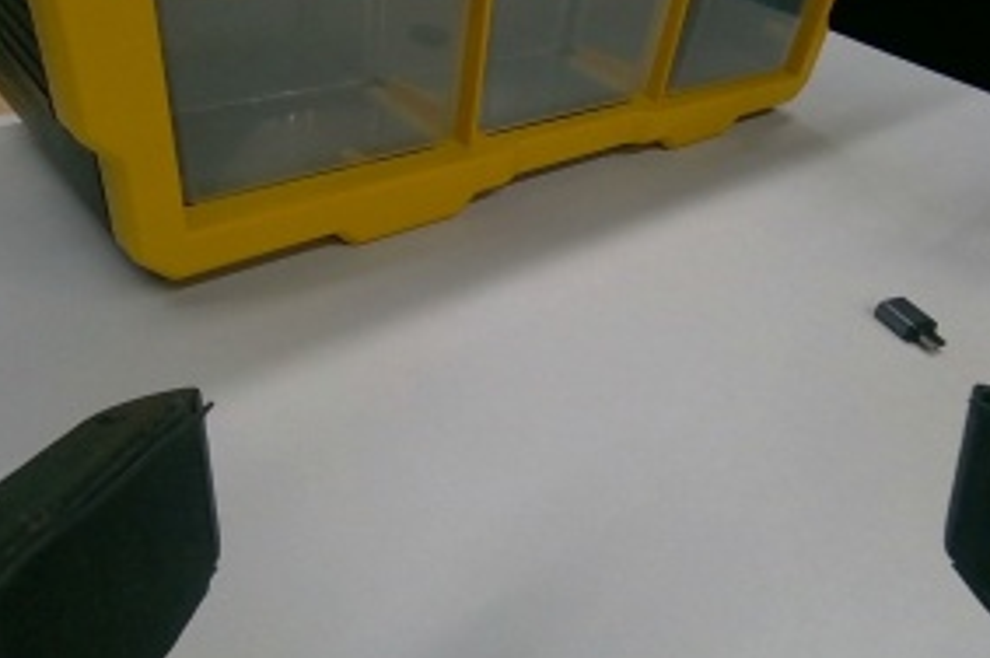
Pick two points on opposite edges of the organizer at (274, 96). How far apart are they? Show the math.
Real size ≈ 34.3 cm
Edges: (22, 113), (750, 113)
Size in the image = 750 - 22 = 728 px
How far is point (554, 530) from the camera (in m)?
0.198
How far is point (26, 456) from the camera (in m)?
0.191
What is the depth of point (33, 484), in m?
0.067
